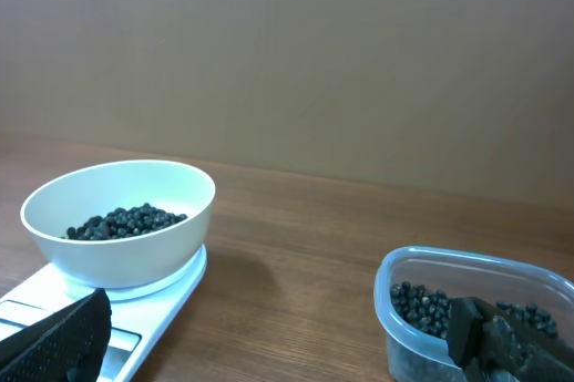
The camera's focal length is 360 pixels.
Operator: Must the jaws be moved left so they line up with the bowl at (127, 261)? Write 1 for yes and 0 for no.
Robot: 1
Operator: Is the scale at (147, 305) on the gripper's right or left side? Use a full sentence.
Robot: Horizontally, the scale is offset from the gripper to the left.
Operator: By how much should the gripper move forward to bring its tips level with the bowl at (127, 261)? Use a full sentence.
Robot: Projected onto the approach axis, the distance from the fingertips to the bowl at (127, 261) comes to 15.7 cm.
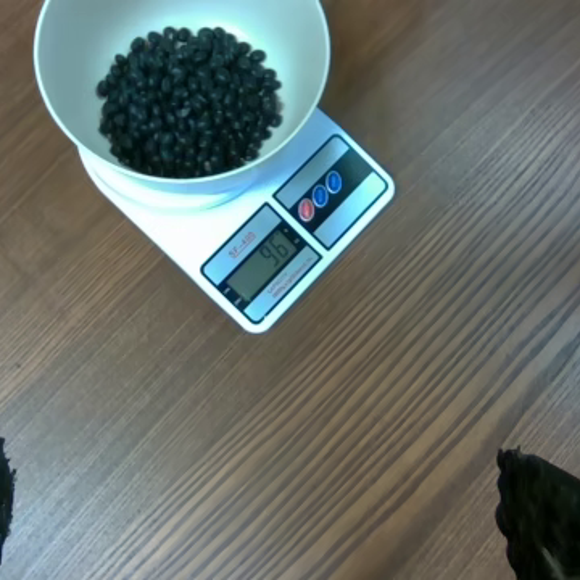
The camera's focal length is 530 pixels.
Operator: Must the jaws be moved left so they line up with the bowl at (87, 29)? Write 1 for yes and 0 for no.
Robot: 1
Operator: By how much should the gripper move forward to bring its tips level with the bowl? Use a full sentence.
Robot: Projected onto the approach axis, the distance from the fingertips to the bowl comes to 29.3 cm.
